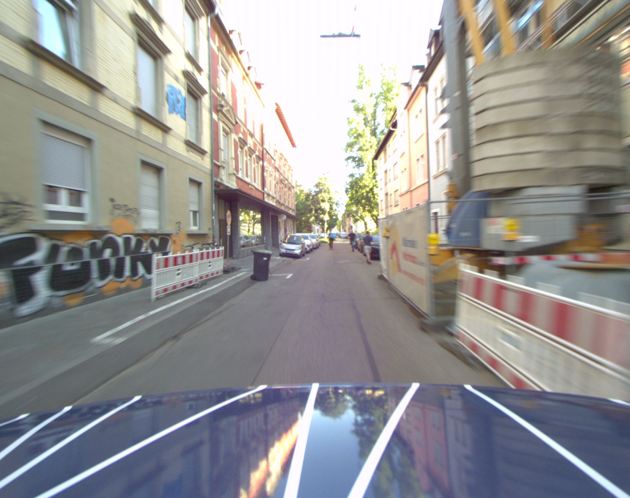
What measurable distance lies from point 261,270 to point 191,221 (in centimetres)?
417

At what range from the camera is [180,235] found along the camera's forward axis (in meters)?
10.8

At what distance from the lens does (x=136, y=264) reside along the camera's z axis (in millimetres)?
8287

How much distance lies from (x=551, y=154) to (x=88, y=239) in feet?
30.2

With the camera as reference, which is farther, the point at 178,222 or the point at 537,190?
the point at 178,222

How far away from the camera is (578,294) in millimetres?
3531

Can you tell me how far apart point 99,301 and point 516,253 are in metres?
8.41

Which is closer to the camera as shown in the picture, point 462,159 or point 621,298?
point 621,298

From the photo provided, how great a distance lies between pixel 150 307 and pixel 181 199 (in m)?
5.44

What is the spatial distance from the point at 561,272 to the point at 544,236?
62 centimetres

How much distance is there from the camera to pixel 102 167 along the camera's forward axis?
23.6ft

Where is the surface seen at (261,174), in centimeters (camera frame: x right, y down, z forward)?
(-421, -585, 2290)

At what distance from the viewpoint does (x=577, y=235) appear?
463 centimetres

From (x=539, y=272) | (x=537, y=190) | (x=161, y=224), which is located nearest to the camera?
(x=539, y=272)

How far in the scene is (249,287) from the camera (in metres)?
9.72

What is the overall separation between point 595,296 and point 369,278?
7.71 meters

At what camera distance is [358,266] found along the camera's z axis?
14793mm

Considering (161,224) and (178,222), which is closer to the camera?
(161,224)

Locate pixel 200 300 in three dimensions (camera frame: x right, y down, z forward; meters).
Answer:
(-2.95, 1.30, 7.70)

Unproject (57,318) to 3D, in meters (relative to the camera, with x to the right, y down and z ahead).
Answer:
(-5.04, 1.34, 5.87)

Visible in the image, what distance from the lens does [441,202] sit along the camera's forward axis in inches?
689

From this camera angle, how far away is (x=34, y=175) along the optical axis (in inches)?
219

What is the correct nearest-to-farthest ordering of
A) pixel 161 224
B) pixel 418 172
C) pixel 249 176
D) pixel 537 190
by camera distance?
pixel 537 190, pixel 161 224, pixel 249 176, pixel 418 172
